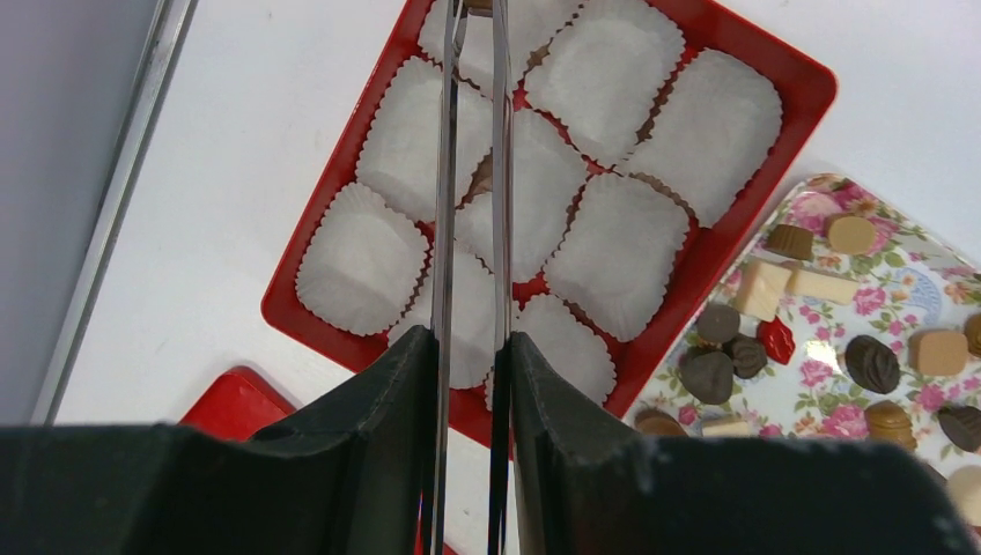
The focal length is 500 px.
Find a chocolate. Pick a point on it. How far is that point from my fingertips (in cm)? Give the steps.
Where the fingertips would meet: at (470, 340), depth ≈ 14.9 cm
Chocolate: at (870, 357), depth ≈ 29.3 cm
Ahead = object depth − fingertip depth = 29.3 − 14.9 = 14.4 cm
Right of the fingertips ≈ 23.2 cm
Down from the fingertips ≈ 2.7 cm
Distance = √(ahead² + right² + down²) = √(14.4² + 23.2² + 2.7²) = 27.4 cm
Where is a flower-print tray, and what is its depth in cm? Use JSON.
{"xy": [917, 295], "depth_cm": 30.0}
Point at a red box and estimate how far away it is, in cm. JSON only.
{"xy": [716, 29], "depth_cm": 25.6}
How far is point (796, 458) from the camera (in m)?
0.032
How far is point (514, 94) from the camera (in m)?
0.280
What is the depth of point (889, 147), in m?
0.289
